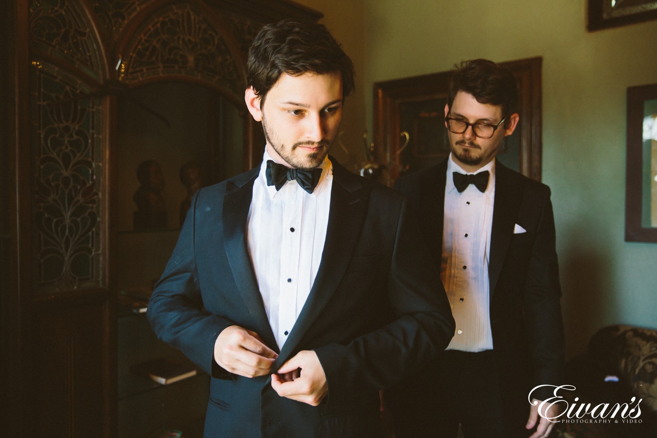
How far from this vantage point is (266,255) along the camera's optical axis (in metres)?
1.24

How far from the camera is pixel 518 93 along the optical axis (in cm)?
324

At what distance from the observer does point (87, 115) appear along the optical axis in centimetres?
206

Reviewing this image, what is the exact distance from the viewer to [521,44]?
3254 millimetres

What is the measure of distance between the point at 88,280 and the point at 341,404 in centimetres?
145

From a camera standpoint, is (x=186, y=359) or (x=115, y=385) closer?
(x=115, y=385)

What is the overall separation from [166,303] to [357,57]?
3247mm

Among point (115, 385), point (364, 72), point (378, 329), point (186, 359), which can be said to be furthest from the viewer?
point (364, 72)

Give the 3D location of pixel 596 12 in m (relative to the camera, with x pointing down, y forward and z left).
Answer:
(-1.29, 2.95, -1.67)

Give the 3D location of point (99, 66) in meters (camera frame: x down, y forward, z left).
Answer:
(-0.67, 2.08, 1.00)

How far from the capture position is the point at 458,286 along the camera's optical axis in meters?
1.84

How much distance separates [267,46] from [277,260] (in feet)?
1.80

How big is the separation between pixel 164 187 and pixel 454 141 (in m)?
1.59

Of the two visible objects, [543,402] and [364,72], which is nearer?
[543,402]

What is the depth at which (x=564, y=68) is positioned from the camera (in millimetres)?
3082

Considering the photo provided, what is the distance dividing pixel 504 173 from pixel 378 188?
83cm

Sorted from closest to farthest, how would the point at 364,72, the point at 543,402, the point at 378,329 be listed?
the point at 378,329 → the point at 543,402 → the point at 364,72

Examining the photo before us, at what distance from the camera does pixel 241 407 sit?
1.19 m

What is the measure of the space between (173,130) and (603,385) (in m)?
2.76

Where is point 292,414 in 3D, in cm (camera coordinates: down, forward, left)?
(48, 115, 9)

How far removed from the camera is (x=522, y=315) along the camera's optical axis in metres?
1.84

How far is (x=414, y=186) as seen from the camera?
1.91 meters

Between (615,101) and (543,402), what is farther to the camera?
(615,101)
